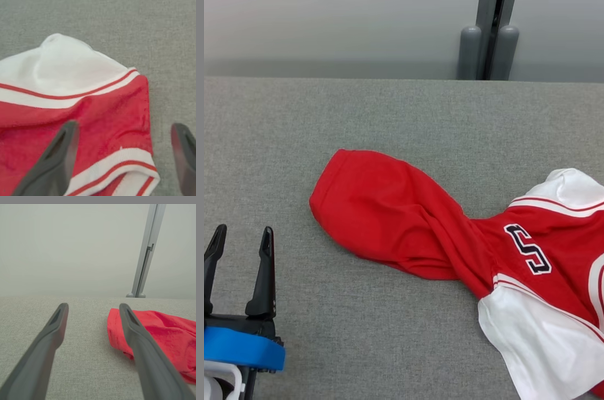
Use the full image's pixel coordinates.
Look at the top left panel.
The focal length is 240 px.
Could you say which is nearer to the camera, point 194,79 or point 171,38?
point 194,79

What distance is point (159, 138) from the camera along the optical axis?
0.169m

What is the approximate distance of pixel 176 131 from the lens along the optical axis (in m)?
0.094

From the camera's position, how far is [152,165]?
15.3cm

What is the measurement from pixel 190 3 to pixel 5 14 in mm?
209

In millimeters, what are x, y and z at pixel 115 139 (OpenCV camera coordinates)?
(12, 29, 161)

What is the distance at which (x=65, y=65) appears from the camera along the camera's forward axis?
0.179m

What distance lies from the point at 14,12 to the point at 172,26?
184 mm

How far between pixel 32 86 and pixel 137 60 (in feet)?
0.299

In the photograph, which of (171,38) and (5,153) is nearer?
(5,153)

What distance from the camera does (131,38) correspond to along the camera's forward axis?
0.734 ft

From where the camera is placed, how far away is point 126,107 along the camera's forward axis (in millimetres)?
169

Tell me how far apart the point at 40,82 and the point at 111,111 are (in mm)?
56

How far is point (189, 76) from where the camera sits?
0.618 ft

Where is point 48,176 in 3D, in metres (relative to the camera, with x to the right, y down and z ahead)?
(-0.016, 0.026, 0.078)

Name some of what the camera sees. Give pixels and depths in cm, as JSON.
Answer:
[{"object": "jersey", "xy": [22, 133], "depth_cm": 16.7}]

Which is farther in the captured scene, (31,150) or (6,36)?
(6,36)

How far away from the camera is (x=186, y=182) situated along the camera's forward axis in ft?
0.257
